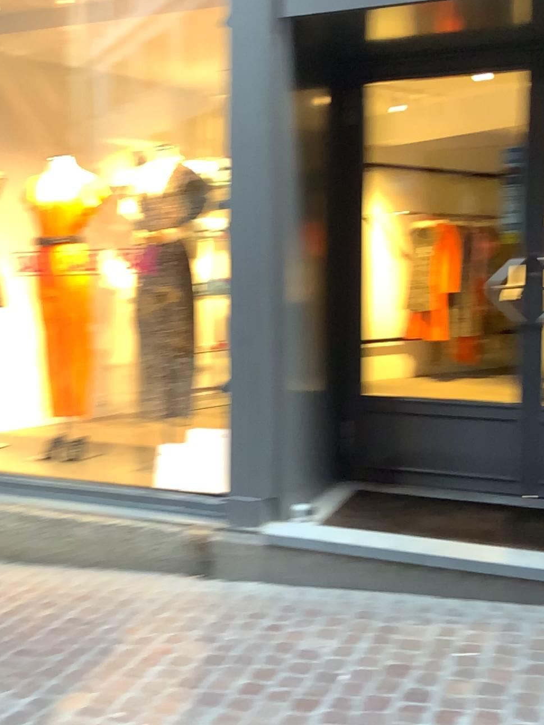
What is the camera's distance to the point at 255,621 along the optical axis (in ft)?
11.5

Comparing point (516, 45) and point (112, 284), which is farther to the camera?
point (112, 284)

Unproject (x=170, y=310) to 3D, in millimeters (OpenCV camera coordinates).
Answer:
(-535, -278, 4715)

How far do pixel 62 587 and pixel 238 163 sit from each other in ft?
6.75

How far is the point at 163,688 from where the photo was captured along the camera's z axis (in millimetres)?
2987

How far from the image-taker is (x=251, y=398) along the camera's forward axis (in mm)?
4012

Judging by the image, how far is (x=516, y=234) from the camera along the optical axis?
14.8 ft

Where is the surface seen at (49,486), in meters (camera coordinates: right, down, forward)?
(-1.18, 0.66, 4.73)

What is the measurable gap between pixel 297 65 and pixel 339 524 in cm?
208

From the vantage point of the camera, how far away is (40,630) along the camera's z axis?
356 centimetres

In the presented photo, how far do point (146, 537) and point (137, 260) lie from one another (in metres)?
1.45

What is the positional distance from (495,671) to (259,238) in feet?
6.49

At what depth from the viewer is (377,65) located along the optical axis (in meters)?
4.27

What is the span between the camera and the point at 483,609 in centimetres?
348

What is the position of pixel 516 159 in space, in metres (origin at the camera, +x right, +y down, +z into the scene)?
(1.23, -1.02, 4.49)

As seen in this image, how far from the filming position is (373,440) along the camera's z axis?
4.86 metres

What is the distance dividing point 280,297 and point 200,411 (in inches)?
41.9

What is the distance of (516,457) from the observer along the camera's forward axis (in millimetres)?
4567

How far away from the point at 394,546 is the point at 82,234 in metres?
2.37
